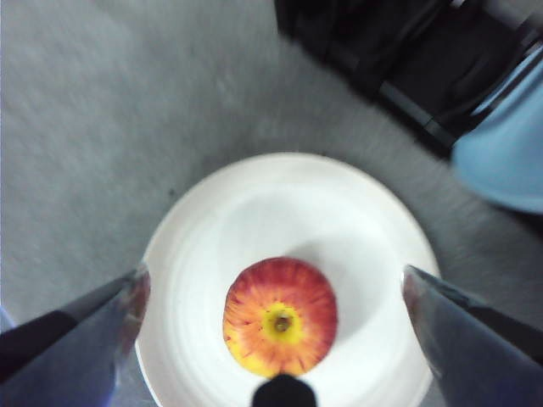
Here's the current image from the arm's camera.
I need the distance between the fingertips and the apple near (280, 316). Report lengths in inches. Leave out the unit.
3.3
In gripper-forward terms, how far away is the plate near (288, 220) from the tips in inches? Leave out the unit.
5.5
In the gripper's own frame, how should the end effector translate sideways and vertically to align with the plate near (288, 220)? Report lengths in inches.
0.3 to the right; 1.6 down
